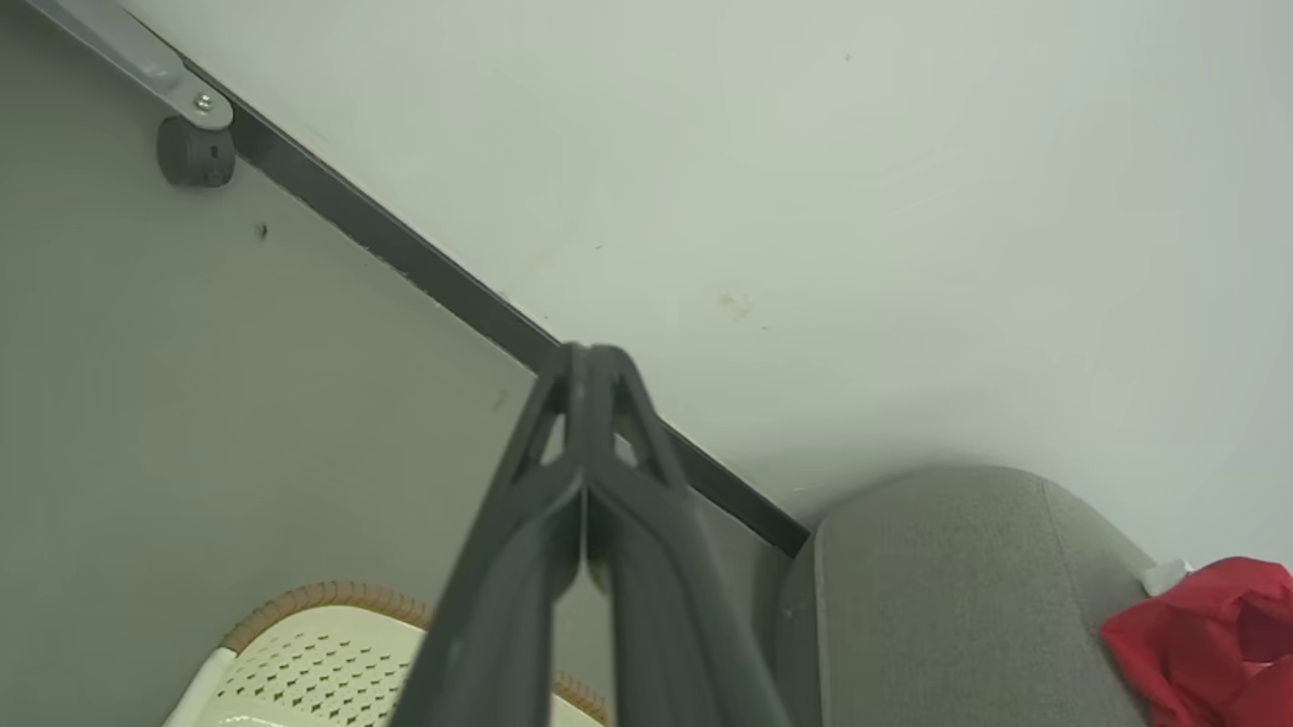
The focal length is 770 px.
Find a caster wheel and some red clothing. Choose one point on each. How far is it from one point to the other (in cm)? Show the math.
Caster wheel: pixel (199, 157), depth: about 59.5 cm
Red clothing: pixel (1284, 704), depth: about 43.4 cm
Offset in the image plane: about 80.7 cm
Depth offset = 59.5 - 43.4 = 16.1 cm
Straight-line distance = sqrt(offset in the image plane^2 + depth offset^2) = sqrt(80.7^2 + 16.1^2) = 82.3 cm
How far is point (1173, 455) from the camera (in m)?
0.696
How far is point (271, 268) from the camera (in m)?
0.633
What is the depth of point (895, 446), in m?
0.756
